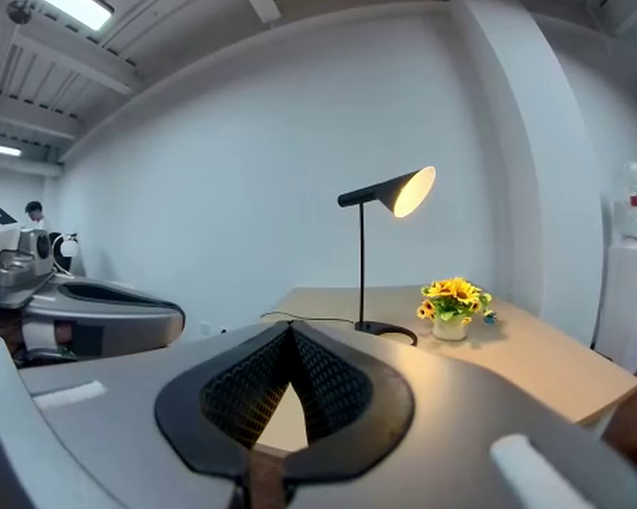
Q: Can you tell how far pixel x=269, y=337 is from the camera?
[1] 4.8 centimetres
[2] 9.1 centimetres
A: 2
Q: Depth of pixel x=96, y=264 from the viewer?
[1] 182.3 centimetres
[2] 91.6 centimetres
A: 1
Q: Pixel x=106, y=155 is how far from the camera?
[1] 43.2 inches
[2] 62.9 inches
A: 2
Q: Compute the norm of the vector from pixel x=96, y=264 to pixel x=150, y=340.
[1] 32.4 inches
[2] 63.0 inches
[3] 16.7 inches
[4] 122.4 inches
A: 4
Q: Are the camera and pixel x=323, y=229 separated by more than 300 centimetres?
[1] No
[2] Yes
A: 1
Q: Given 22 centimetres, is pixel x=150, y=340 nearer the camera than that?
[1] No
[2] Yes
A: 2
